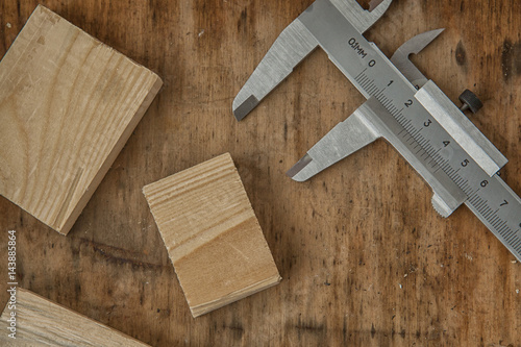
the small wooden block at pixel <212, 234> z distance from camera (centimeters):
26
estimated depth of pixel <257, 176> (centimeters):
27
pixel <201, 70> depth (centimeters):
27
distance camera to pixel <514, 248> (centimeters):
25
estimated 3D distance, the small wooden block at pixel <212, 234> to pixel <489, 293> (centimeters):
10
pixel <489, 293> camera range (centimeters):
26
